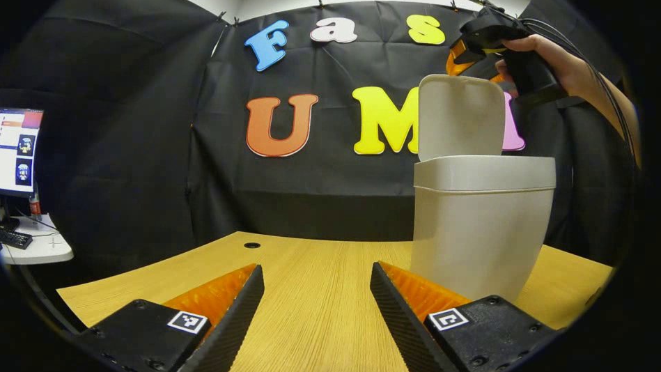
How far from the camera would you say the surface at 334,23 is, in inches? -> 32.2 in
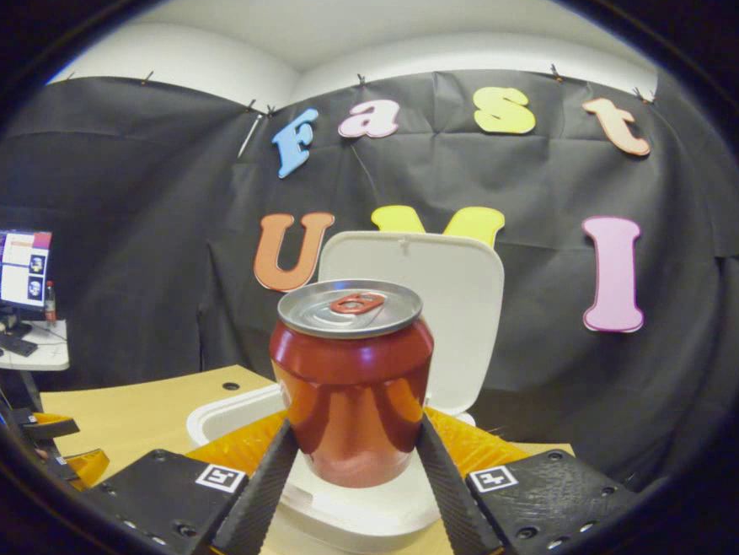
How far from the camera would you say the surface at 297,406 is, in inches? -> 3.5 in
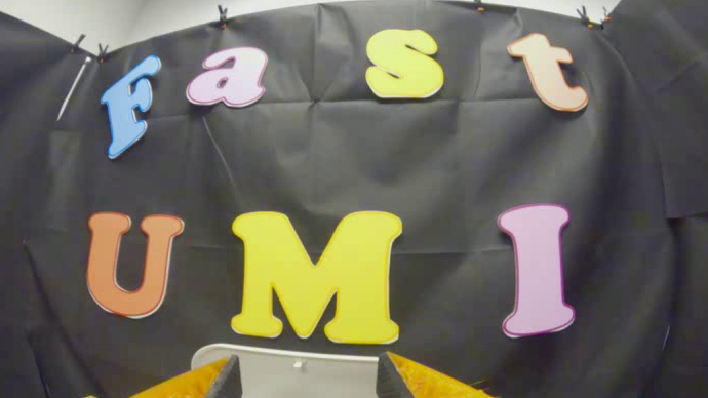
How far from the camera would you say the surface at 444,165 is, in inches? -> 26.7 in
